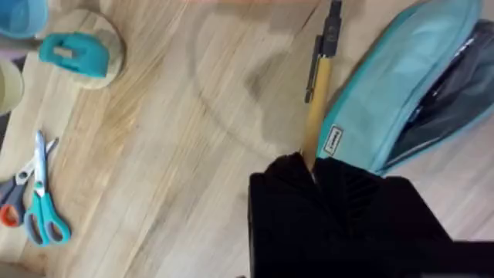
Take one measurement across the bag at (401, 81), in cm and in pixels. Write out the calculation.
Real size ≈ 12.7 cm
Edges: (378, 40), (436, 144)
Size in the image = sqrt((436 - 378)^2 + (144 - 40)^2) = 119 px
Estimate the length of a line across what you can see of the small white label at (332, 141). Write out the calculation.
Real size ≈ 3.1 cm
Edges: (328, 153), (338, 128)
Size in the image = sqrt((338 - 328)^2 + (153 - 128)^2) = 27 px
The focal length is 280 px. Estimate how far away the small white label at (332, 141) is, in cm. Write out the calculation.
Distance from the camera = focal length * real size / size in the image = 280 * 3.1 / 27 = 32.1 cm
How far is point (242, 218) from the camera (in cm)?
42.7
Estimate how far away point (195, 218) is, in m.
0.44
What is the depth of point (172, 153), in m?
0.41
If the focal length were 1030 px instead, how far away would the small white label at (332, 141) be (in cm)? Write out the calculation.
Distance from the camera = focal length * real size / size in the image = 1030 * 3.1 / 27 = 118.3 cm
